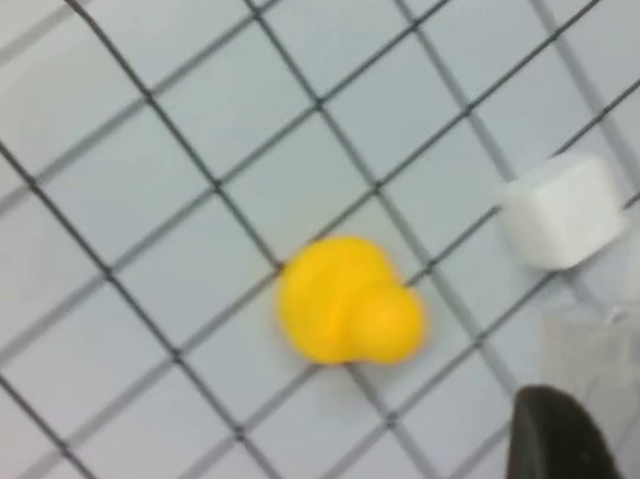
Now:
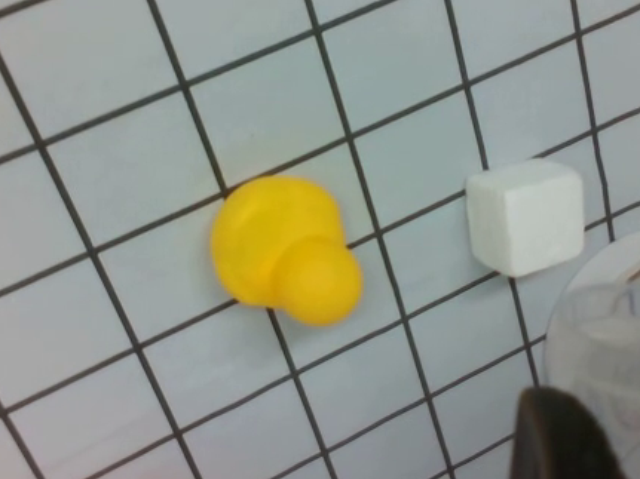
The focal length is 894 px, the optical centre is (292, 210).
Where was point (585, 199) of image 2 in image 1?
[614, 180]
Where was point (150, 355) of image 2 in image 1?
[253, 437]
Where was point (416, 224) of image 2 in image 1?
[462, 249]
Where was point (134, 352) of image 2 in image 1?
[237, 439]
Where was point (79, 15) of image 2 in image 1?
[110, 153]
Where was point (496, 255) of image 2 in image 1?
[544, 255]
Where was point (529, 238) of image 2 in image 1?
[569, 230]
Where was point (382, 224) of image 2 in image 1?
[430, 257]
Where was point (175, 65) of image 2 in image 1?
[204, 171]
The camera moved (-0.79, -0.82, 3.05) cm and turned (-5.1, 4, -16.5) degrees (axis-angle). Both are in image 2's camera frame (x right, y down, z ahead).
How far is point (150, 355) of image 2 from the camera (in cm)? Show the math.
Match in image 1: (253, 437)
Lens distortion: small
Corrected for the turn = (253, 437) rotated by (5.1, -4, 16.5) degrees = (141, 327)
Shift in y = 327 − 355 = -28 px
Pixels from centre = 327 − 210 = 117 px
Depth = (focal length × move down − pixels from centre × move ahead) / shift = (894 × (-0.82) − 117 × 3.05) / (-28) = (-733.08 − 356.85) / (-28) = -1089.93 / (-28) = 38.9 cm
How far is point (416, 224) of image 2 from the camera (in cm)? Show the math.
Match in image 1: (462, 249)
Lens distortion: small
Corrected for the turn = (462, 249) rotated by (5.1, -4, 16.5) degrees = (392, 208)
Shift in x = 392 − 416 = -24 px
Pixels from centre = 392 − 292 = 100 px
Depth = (focal length × move right − pixels from centre × move ahead) / shift = (894 × (-0.79) − 100 × 3.05) / (-24) = (-706.26 − 305) / (-24) = -1011.26 / (-24) = 42.1 cm
